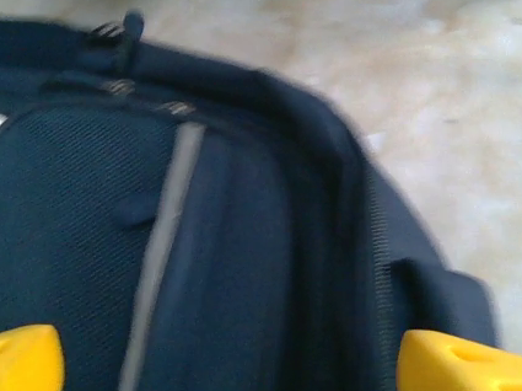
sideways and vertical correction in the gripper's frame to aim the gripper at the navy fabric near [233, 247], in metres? You'd move 0.002 m right and 0.045 m down.
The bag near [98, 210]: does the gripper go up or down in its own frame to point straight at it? The gripper should go down.
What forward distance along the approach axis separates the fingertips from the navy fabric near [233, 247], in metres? Looks like 0.102 m.
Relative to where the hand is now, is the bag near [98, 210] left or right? left
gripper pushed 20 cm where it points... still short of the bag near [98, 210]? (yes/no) No
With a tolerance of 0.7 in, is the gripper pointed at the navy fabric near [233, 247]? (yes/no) No
